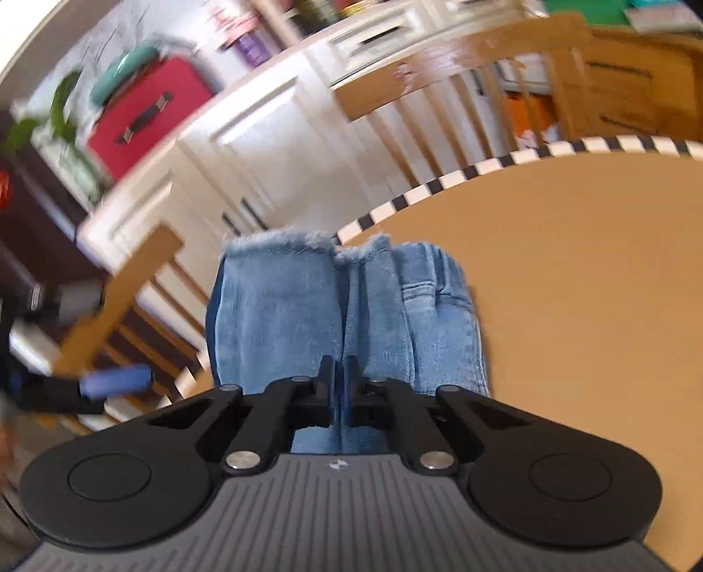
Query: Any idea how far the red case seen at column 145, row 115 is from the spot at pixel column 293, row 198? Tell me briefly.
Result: Close to 52.3 cm.
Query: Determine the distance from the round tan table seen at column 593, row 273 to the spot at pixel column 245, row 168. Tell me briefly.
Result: Close to 87.7 cm.
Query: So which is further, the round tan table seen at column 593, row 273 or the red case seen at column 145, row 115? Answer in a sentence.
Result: The red case, it's more distant.
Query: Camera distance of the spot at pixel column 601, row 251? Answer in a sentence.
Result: The camera is 19.4 cm from the spot at pixel column 601, row 251.
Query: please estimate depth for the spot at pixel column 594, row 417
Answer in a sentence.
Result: I'd say 13.5 cm.
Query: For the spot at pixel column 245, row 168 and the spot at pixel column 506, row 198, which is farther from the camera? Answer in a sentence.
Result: The farther one is the spot at pixel column 245, row 168.
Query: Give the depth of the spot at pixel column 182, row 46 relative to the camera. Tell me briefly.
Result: 75.0 cm.
